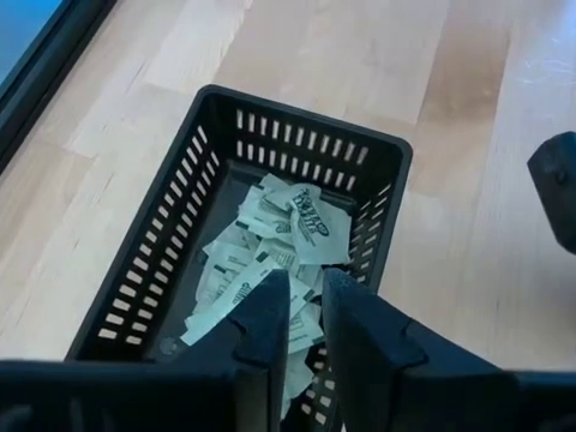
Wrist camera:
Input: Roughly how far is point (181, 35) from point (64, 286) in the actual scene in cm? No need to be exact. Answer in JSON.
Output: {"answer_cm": 19}
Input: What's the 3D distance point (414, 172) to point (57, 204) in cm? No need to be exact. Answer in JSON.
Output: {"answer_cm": 22}
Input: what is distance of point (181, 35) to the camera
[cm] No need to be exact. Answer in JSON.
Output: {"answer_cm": 28}
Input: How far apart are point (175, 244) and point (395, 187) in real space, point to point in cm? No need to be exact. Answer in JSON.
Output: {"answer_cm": 12}
